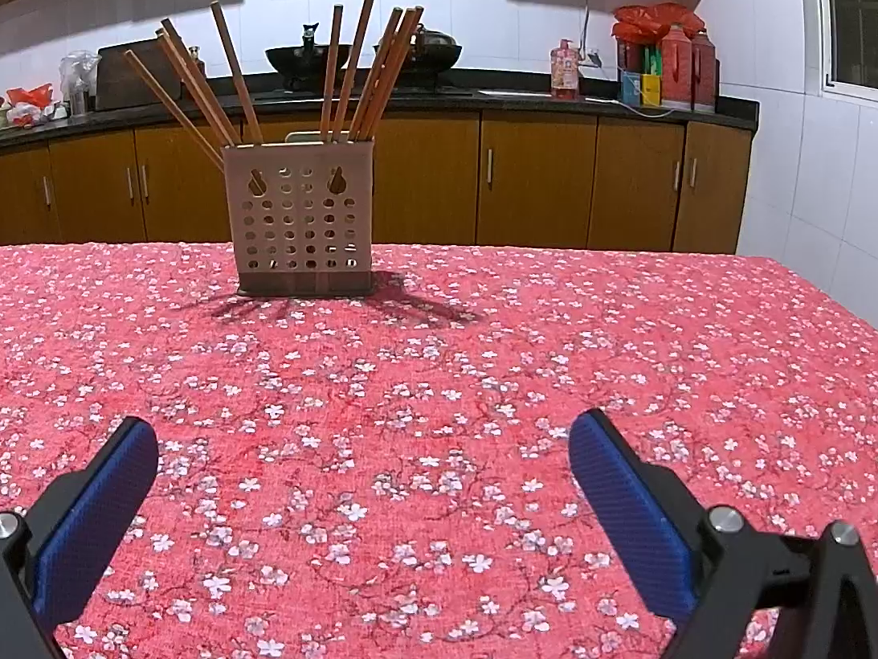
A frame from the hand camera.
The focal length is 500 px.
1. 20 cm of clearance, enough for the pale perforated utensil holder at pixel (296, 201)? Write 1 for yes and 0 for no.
1
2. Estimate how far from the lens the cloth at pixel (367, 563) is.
17.8 cm
